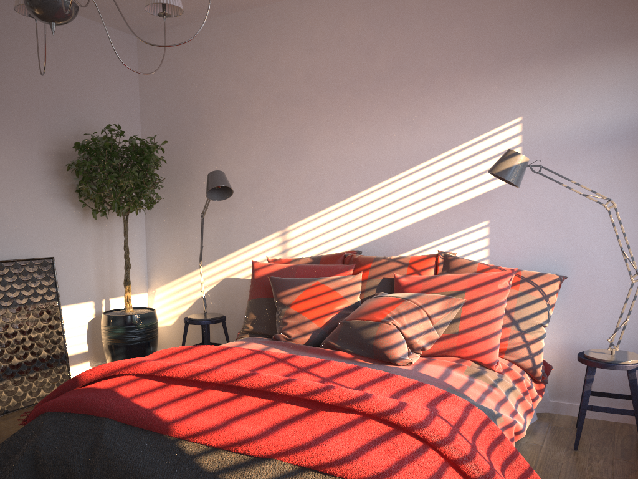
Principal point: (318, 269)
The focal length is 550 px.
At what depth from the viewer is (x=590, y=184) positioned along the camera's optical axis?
3300mm

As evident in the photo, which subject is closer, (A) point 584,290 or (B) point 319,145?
(A) point 584,290

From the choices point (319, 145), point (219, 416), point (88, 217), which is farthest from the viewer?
point (88, 217)

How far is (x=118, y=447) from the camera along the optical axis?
6.82 ft

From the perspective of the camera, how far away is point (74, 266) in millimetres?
4425

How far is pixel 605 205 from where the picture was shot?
9.50 ft

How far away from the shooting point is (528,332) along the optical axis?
10.1ft

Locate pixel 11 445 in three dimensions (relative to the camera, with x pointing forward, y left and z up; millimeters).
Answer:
(2334, 1301, -743)

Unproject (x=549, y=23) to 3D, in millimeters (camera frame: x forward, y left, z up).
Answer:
(3332, -1394, 1487)

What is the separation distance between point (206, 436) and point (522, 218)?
246 centimetres

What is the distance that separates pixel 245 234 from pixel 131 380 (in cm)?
228

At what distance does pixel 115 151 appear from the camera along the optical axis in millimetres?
4214

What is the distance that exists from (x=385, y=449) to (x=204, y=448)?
662 mm

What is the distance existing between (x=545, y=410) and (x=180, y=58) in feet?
12.9

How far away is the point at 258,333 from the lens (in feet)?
11.8

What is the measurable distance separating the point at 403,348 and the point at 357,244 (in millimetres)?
1408

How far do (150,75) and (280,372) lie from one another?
3569 mm

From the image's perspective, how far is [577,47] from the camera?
327 cm

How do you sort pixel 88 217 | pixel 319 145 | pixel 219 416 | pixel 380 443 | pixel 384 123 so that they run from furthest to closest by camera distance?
pixel 88 217 → pixel 319 145 → pixel 384 123 → pixel 219 416 → pixel 380 443

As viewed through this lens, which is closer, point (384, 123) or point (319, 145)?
point (384, 123)

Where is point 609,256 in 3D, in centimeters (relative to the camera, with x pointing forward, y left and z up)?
(328, -173, 8)

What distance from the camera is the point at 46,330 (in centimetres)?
397
